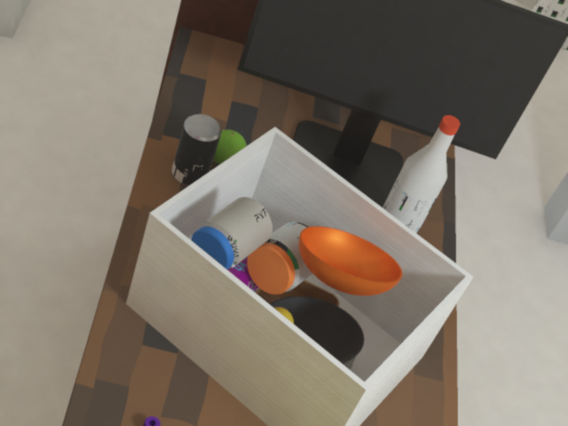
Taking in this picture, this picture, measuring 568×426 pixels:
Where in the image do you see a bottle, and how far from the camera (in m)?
(422, 178), 1.775 m

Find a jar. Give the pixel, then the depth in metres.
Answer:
(234, 232), 1.539 metres

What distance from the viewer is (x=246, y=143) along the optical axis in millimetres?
2006

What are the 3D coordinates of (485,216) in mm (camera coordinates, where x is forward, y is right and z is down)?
(3102, 589, 12)

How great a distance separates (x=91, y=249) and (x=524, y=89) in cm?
124.0

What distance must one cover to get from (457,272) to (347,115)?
0.609 metres

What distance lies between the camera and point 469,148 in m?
1.943

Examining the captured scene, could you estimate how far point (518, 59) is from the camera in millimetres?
1790

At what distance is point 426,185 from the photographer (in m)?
1.779

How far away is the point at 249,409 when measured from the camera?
1613 millimetres

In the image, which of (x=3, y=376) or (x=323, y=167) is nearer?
(x=323, y=167)

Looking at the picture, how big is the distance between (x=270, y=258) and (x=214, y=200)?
0.147 meters

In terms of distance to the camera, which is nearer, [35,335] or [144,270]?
[144,270]

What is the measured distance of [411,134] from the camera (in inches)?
84.80

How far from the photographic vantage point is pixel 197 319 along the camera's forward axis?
1.584 meters

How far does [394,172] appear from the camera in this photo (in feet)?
6.717

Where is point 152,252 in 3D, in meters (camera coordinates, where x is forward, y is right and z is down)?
(1.572, -0.195, 0.059)

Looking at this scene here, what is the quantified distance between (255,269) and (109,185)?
1.237 meters

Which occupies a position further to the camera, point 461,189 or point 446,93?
point 461,189
